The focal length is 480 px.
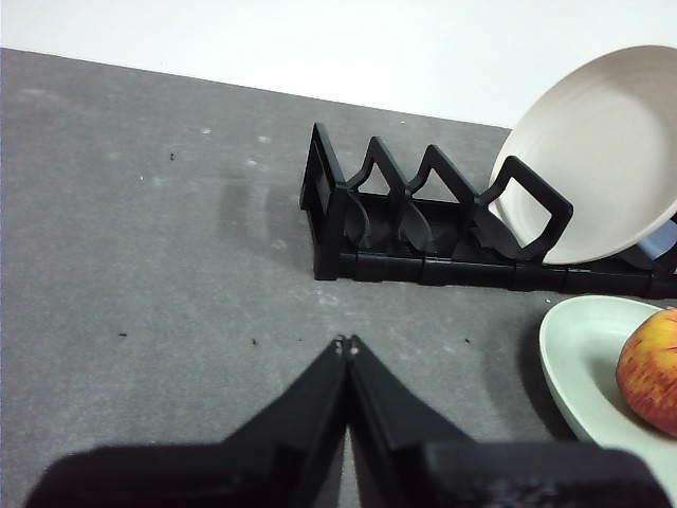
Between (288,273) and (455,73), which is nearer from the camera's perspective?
(288,273)

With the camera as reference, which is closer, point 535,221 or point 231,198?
point 231,198

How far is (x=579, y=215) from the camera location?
413 mm

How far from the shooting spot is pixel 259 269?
1.147 ft

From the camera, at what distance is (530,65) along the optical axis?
2.534 ft

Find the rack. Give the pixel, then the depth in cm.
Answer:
[423, 228], 39.8 cm

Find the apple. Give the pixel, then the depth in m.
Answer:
(653,370), 0.274 m

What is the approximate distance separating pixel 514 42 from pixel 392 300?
58.0cm

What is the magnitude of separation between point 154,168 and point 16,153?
0.11 meters

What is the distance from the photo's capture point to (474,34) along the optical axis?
2.393 feet

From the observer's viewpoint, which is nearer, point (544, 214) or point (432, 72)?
point (544, 214)

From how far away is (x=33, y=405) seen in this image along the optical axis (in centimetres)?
22.5

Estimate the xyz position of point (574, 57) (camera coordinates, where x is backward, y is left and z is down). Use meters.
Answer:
(-0.777, -0.368, -0.317)

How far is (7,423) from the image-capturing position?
0.22m

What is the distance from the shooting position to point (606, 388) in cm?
31.8

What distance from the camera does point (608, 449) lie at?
0.185 feet

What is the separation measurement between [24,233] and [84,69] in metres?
0.39

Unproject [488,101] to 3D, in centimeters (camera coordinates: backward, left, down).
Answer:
(-79.8, -23.5, -25.4)

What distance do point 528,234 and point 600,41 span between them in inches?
20.09
